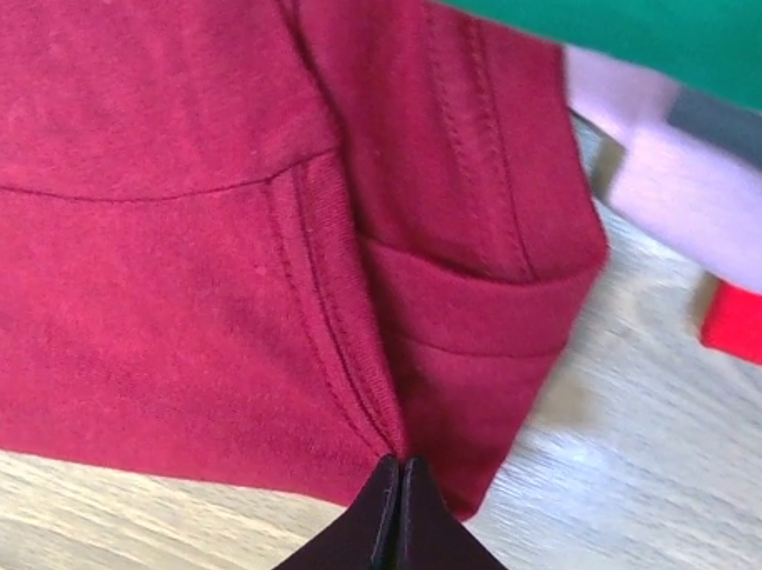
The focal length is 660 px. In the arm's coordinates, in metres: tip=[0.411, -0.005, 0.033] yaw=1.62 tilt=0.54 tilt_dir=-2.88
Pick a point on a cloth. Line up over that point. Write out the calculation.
Cloth: at (222, 234)
Going straight down, the gripper lands at: (409, 451)
Gap right in the image ≈ -0.042 m
Gap up in the image ≈ 0.051 m
Image right, in the arm's axes = (cos(yaw), sin(yaw)) = (cos(1.62), sin(1.62)) = (-0.049, 0.999)
Image up, in the arm's axes = (-sin(yaw), cos(yaw)) = (-0.999, -0.049)
Move = gap right × image right + gap up × image up = -0.042 × (-0.049, 0.999) + 0.051 × (-0.999, -0.049) = (-0.049, -0.044) m
Goal = tip + move = (0.411, -0.005) + (-0.049, -0.044) = (0.362, -0.049) m
Length of the move = √((-0.049)² + (-0.044)²) = 0.066 m
Lined up before moving (within 0.02 m)? 0.066 ≥ 0.02, so no
